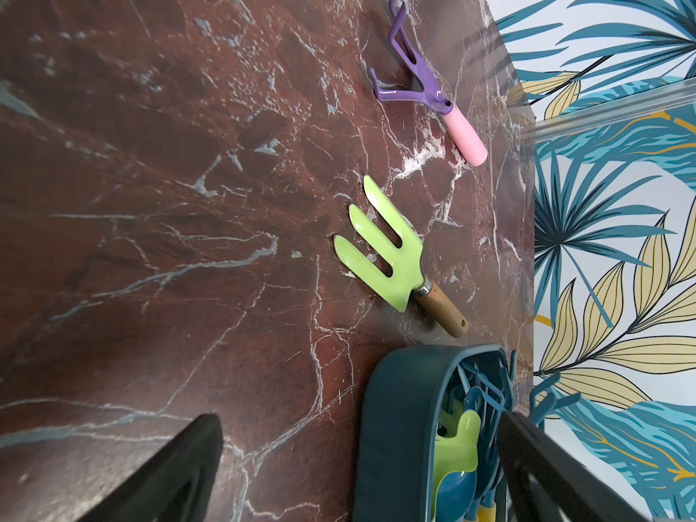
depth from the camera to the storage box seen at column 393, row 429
Roughly 18.3 cm.

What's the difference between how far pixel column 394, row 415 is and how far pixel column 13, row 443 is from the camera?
Pixel column 394, row 415 sits 8.8 cm further back.

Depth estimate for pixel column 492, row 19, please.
It's about 46.1 cm away.

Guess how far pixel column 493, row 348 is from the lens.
Maybe 23.8 cm.

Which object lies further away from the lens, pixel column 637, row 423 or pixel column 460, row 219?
That would be pixel column 637, row 423.

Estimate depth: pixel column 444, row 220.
32.6 cm.

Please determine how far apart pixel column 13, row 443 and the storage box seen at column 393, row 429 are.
Roughly 16.6 cm.

